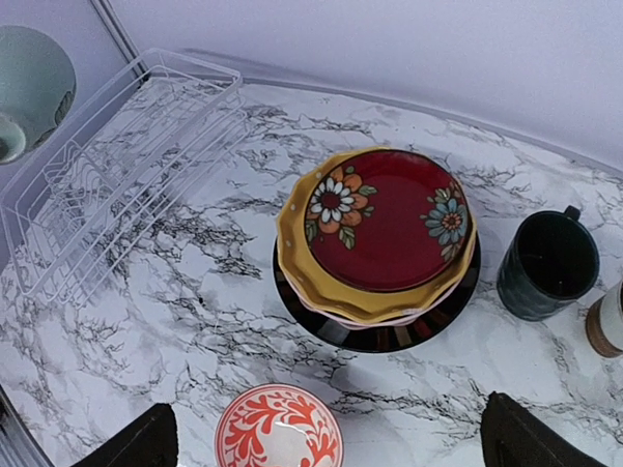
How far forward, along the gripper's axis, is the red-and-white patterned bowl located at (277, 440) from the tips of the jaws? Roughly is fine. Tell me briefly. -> The red-and-white patterned bowl is 13 cm ahead.
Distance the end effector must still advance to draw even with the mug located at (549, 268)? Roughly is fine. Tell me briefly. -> That'd be 23 cm.
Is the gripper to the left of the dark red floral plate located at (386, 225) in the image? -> yes
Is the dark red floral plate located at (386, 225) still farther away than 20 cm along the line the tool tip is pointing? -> yes
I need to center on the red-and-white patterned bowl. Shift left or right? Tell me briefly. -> Left for the red-and-white patterned bowl.
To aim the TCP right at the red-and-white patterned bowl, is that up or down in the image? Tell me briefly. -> That's a move down.
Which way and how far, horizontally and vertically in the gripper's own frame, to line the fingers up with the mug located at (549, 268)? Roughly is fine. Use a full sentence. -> The gripper should go 25 cm to the right and 8 cm down.
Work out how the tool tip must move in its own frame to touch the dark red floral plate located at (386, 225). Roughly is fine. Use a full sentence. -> Shift 6 cm to the right, 5 cm down and 26 cm forward.
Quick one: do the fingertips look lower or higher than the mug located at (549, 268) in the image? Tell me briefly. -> The fingertips are lower in the image.
